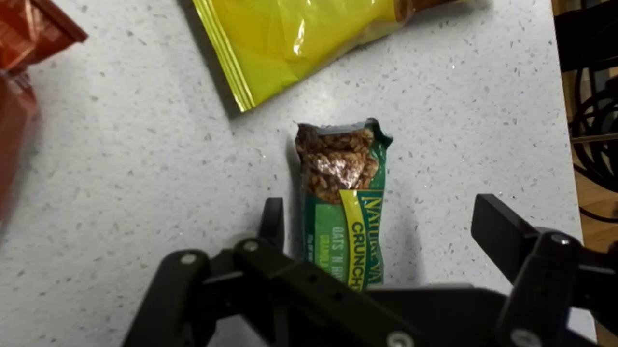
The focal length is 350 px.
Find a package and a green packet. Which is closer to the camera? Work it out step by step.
Package: pixel (39, 32), depth ≈ 11.4 cm
Green packet: pixel (342, 151), depth ≈ 17.4 cm
Depths: 11.4 < 17.4
Answer: package
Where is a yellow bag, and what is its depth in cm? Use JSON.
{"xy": [277, 37], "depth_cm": 16.0}
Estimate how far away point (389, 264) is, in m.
0.208
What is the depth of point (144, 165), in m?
0.170
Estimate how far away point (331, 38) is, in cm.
16.2
